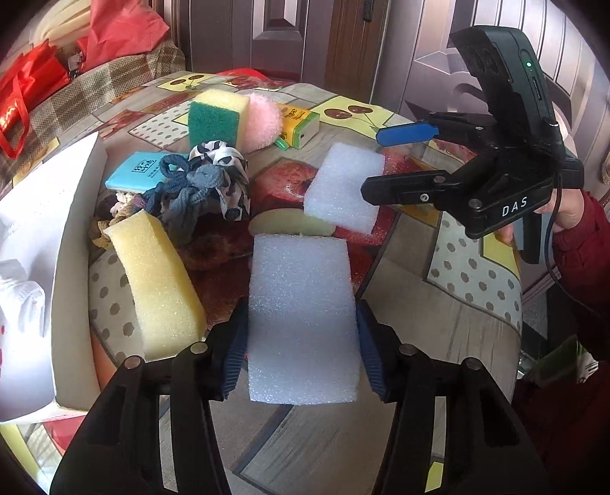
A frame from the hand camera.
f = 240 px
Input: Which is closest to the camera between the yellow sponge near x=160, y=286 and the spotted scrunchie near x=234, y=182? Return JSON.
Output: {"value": "yellow sponge"}
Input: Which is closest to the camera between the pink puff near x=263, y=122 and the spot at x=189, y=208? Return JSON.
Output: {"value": "spot at x=189, y=208"}
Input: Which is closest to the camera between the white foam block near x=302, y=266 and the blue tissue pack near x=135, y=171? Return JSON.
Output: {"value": "white foam block"}
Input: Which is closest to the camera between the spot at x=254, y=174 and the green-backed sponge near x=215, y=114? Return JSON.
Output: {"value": "green-backed sponge near x=215, y=114"}
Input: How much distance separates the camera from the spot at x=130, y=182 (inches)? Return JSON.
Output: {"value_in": 5.7}
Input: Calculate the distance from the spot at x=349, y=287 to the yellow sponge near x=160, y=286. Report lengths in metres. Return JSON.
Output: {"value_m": 0.089}
